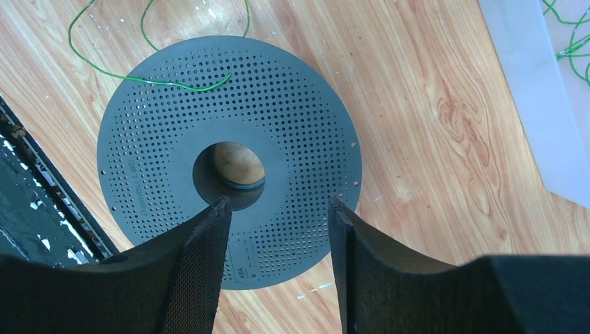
how far do I still have to push forward to be even with the grey disc
A) 8.6 cm
B) 3.3 cm
C) 14.0 cm
D) 5.3 cm
Answer: A
Lateral offset, tool tip to the grey disc?
Answer: Left 0.6 cm
